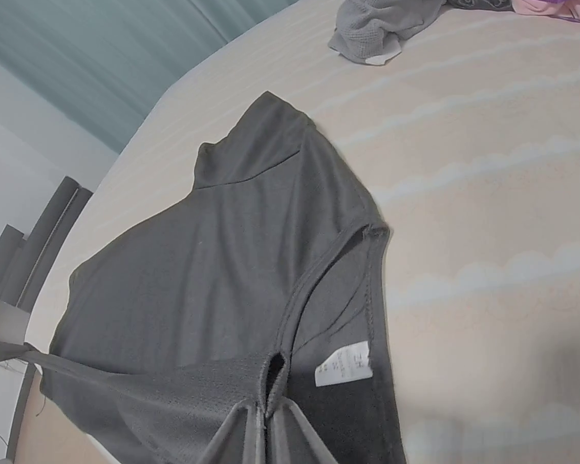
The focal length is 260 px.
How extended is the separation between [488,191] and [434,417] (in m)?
0.14

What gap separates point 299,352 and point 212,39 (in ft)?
5.97

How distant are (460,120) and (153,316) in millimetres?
335

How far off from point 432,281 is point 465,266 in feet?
0.07

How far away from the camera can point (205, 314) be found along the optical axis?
20.8cm

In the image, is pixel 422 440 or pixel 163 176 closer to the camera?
pixel 422 440

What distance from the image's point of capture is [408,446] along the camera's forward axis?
9.8 centimetres

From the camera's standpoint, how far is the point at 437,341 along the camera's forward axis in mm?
122

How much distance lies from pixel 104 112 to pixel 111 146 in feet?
1.31

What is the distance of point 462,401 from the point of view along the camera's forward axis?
0.325 ft

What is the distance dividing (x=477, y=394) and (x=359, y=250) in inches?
4.19

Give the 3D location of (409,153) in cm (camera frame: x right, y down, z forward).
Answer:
(9.4, -6.2, 20.0)

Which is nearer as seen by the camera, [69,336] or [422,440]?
[422,440]

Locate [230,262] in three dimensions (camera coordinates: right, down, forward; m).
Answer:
(-0.052, 0.026, 0.227)

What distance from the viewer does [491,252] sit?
0.430 ft

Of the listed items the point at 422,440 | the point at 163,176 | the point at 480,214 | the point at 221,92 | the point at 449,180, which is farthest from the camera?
the point at 221,92

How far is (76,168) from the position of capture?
6.249 ft

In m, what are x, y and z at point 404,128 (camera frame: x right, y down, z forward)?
(0.099, -0.089, 0.216)

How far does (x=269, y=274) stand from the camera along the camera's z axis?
0.649ft

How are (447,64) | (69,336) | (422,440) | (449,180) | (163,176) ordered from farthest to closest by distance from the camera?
1. (163,176)
2. (69,336)
3. (447,64)
4. (449,180)
5. (422,440)

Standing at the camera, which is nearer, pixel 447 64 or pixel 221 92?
pixel 447 64

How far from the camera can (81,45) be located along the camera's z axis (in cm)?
134.7

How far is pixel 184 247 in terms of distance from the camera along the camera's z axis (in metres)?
0.28
